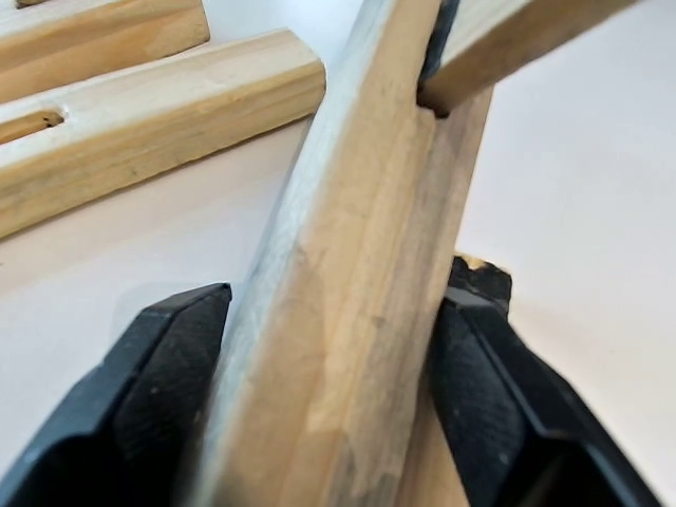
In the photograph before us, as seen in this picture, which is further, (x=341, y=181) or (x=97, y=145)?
(x=97, y=145)

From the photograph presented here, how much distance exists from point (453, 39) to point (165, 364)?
0.091 meters

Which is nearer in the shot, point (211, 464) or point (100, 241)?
point (211, 464)

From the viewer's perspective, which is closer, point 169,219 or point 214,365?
point 214,365

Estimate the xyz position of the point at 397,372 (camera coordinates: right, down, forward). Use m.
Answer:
(0.015, 0.023, 0.072)

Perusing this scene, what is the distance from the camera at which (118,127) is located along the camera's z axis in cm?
10.0

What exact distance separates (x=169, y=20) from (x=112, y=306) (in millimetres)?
127

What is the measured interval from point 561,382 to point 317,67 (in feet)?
0.430

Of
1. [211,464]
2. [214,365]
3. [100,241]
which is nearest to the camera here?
[211,464]

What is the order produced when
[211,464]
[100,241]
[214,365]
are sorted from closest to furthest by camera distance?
[211,464] < [214,365] < [100,241]

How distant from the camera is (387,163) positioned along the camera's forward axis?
7.6 cm

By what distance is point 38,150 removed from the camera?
9.1 centimetres

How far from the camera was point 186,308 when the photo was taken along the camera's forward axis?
7.2 cm

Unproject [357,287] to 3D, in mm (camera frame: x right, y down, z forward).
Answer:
(6, 4, 70)

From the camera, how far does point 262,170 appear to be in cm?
12.7

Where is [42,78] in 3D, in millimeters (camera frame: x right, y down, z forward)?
(-107, -72, 116)

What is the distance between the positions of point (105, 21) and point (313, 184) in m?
0.121

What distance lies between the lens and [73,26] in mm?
115

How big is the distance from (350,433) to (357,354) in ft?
0.051

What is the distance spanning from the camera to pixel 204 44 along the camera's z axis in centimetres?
15.8

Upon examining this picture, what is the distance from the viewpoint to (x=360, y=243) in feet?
0.236

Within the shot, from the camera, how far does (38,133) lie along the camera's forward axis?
0.308 feet

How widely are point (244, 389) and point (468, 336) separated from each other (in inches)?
1.86
